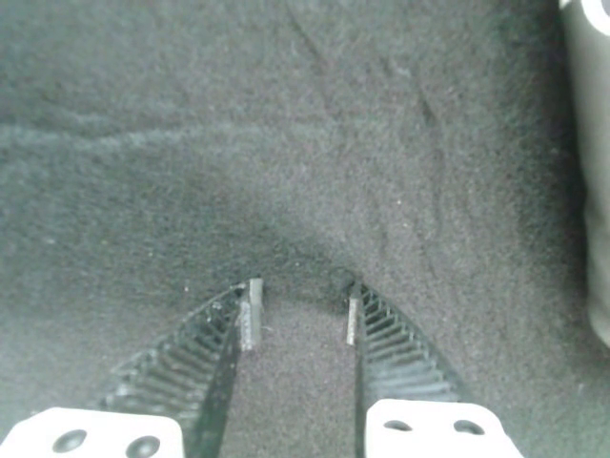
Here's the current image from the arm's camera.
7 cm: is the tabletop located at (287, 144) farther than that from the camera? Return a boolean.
True
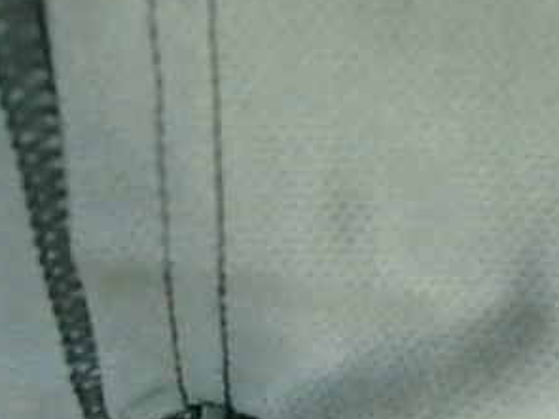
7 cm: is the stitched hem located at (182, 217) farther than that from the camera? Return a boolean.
True
